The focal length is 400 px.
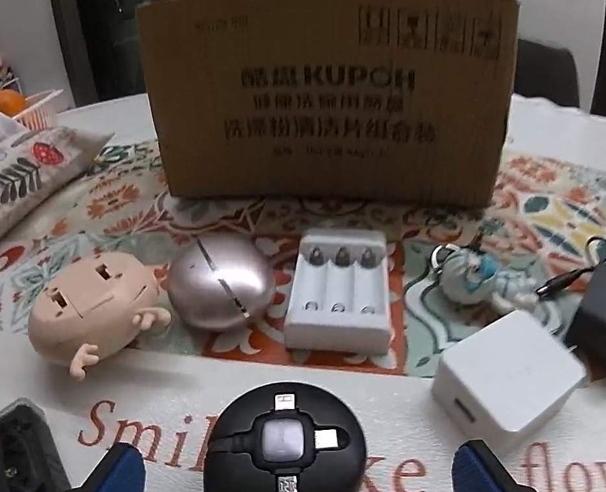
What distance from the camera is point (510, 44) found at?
183 mm

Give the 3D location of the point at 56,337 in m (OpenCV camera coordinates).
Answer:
(-0.105, 0.034, 0.146)

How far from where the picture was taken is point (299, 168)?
0.26 meters

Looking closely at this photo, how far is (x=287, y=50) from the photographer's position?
0.21m

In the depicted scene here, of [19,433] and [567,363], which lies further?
[567,363]

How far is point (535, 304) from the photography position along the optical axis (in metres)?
0.17

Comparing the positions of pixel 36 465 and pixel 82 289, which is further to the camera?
pixel 82 289

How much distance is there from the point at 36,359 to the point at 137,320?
0.08 metres

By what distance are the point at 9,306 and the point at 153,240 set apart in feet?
0.37

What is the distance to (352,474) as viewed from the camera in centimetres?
10.5

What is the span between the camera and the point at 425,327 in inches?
7.14

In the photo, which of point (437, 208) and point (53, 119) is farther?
point (53, 119)

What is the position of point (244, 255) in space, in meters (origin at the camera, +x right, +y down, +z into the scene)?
(-0.027, 0.004, 0.188)

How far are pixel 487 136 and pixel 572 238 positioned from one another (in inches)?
3.98

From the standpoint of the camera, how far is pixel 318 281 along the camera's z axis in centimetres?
20.0

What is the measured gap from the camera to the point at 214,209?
28.1cm

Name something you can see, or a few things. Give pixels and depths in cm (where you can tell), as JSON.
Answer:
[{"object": "basket", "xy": [42, 110], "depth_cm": 47.2}, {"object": "patterned cloth", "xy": [586, 223], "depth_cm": 25.9}, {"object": "round black cable reel", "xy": [285, 462]}]

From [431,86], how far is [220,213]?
160 millimetres
